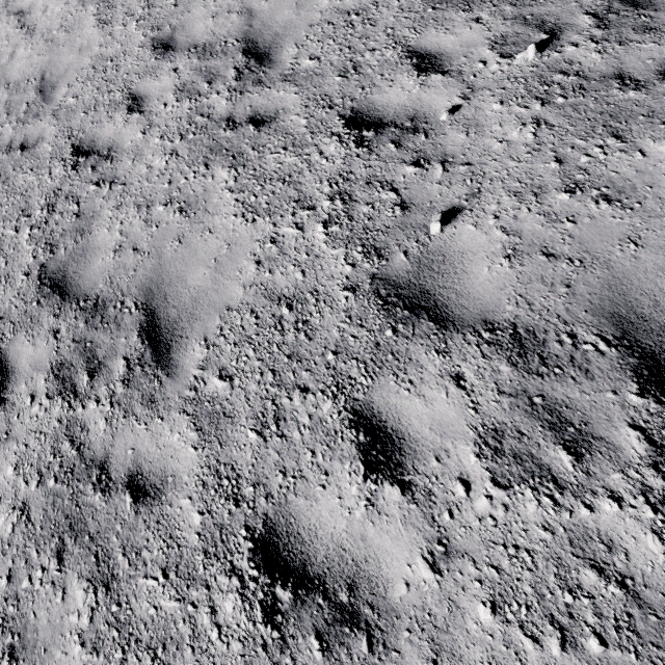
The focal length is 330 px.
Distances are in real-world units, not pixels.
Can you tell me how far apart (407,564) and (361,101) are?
439cm

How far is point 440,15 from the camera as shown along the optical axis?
12.8ft

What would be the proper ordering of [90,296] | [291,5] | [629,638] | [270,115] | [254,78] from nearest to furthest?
[629,638] → [90,296] → [270,115] → [254,78] → [291,5]

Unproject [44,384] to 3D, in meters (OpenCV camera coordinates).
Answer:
(-2.96, 0.54, 3.41)

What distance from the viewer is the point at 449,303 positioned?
265 cm

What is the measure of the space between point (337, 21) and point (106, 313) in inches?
183

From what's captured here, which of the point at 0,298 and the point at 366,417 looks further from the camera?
the point at 0,298

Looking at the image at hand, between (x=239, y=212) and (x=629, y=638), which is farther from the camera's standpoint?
(x=239, y=212)

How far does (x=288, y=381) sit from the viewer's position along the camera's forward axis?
276 cm

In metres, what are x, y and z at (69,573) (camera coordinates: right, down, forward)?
(-2.10, 1.92, 2.66)

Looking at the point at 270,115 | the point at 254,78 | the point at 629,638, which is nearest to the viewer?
the point at 629,638

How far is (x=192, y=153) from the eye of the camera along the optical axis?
13.6 ft

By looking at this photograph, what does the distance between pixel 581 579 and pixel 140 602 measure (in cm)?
294

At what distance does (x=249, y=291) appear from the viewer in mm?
3184

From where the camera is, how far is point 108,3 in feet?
20.1

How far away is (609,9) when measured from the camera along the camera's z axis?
3352 mm

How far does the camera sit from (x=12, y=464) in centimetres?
316

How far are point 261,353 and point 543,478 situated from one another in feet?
7.38

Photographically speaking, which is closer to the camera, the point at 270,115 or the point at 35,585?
the point at 35,585

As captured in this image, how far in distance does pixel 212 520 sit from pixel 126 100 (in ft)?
19.3

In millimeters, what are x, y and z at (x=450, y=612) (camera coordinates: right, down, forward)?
(705, 1674, 1987)

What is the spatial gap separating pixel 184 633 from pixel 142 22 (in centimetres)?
829

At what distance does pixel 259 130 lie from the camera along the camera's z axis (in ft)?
13.1
